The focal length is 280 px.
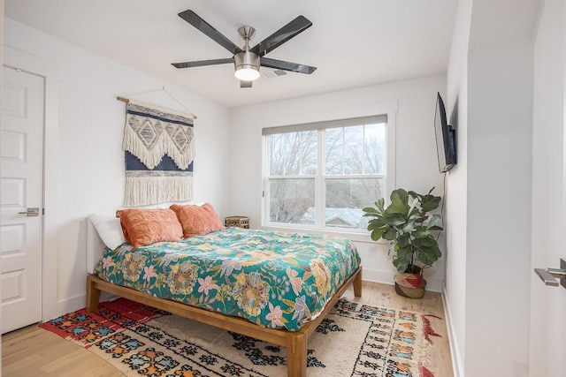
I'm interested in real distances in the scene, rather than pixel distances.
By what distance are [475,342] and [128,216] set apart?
2959 millimetres

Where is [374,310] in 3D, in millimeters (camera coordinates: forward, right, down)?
(2879, 930, 1240)

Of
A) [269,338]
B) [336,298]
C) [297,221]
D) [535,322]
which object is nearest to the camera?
[535,322]

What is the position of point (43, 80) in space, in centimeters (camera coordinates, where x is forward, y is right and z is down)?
(258, -218, -98)

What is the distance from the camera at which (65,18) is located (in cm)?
237

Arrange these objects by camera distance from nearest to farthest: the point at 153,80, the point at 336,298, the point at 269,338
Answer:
the point at 269,338
the point at 336,298
the point at 153,80

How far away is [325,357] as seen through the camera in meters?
2.07

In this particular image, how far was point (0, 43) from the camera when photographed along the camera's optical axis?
1.12 meters

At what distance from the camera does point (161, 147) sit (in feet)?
11.8

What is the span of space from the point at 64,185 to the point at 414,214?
3666 millimetres

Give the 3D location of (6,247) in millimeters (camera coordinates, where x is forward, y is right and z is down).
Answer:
(2365, -2307, 495)

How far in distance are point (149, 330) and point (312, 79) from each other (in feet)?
10.6

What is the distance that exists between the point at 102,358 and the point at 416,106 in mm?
4031

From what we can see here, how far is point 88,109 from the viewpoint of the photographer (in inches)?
115

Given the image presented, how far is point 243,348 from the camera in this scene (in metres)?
2.18

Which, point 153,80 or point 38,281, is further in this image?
point 153,80

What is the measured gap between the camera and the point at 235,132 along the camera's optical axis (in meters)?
4.85

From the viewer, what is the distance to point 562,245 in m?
1.11

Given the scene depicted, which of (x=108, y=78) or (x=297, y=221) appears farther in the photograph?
(x=297, y=221)

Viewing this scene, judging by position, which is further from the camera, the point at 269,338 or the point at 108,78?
the point at 108,78

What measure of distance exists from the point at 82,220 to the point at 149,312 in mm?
1161

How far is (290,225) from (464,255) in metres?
2.96

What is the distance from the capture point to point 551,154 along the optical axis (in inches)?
48.7
